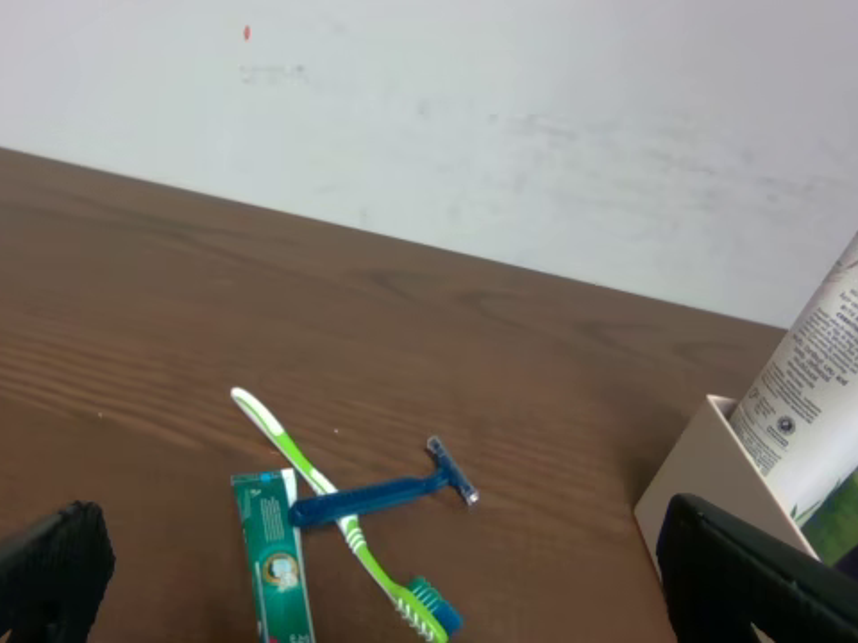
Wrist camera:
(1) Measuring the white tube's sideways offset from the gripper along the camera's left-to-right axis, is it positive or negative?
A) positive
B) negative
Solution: A)
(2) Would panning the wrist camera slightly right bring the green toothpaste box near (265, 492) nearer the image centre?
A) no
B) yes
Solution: A)
